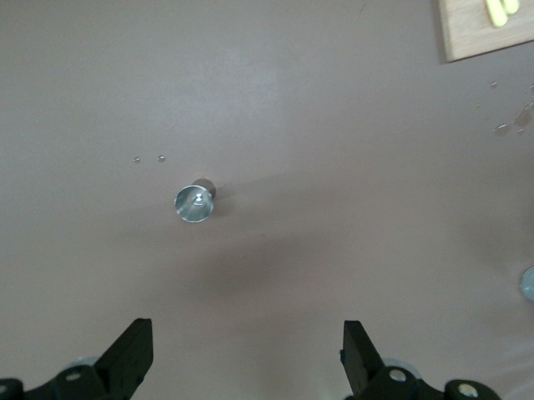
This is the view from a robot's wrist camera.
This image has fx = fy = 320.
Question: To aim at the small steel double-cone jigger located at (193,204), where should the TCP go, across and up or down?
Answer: 87 mm to the left and 39 mm up should do it.

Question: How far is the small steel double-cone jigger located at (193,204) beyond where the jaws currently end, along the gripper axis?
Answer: Estimated 251 mm.

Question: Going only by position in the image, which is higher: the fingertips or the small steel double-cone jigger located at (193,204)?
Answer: In the image, the small steel double-cone jigger located at (193,204) appears higher than the fingertips.

